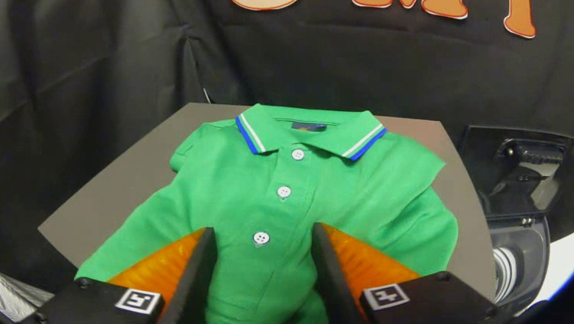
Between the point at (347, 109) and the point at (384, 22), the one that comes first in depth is the point at (384, 22).
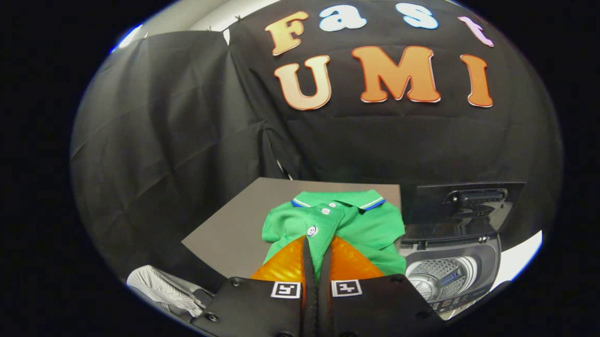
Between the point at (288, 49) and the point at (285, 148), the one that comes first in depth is the point at (288, 49).
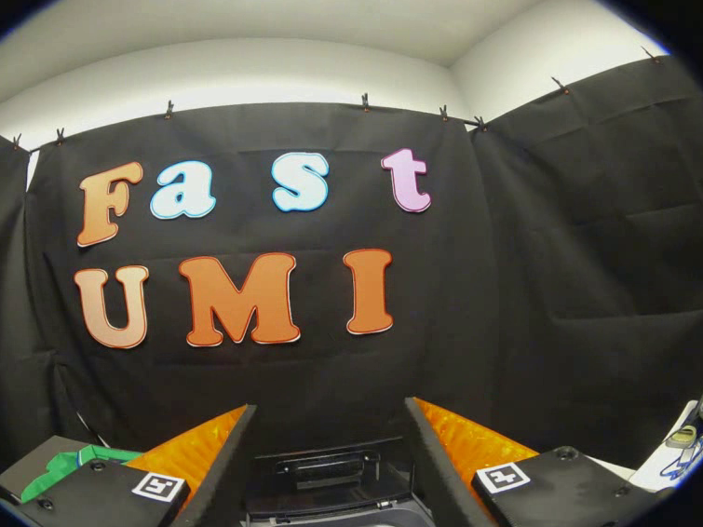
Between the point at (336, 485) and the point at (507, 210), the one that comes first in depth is the point at (336, 485).
